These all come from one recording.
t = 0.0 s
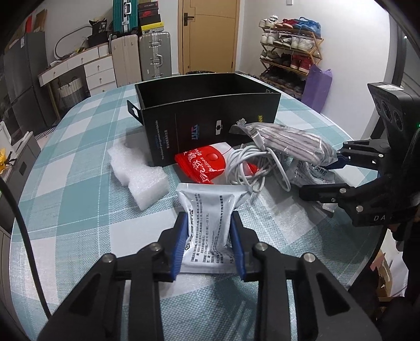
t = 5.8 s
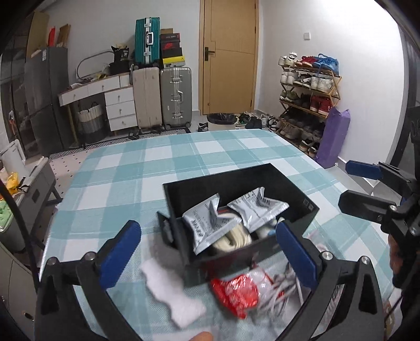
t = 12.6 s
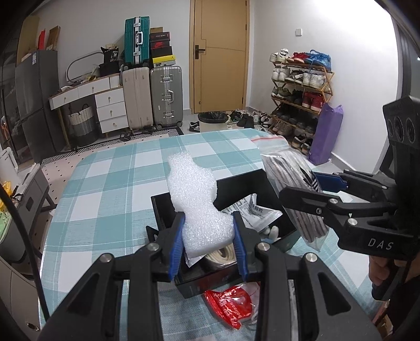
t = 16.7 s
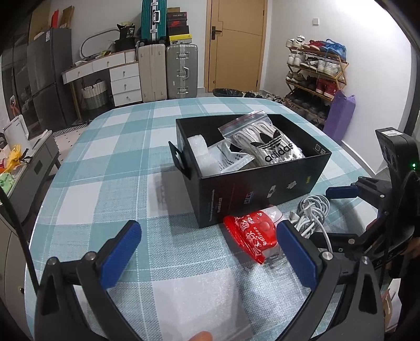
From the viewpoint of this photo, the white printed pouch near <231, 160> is 7.9 in away.
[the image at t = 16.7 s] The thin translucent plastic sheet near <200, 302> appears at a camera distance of 4.3 in.
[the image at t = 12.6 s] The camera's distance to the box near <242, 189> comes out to 9.9 in.
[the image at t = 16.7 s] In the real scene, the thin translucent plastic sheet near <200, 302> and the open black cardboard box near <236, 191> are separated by 4.2 in, point to point.
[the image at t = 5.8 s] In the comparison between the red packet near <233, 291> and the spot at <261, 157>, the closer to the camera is the red packet near <233, 291>.
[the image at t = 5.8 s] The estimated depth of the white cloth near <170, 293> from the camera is 5.3 in.
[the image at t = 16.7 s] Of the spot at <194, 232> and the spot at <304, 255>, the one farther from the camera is the spot at <194, 232>.
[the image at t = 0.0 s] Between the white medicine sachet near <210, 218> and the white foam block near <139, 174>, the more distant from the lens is the white foam block.
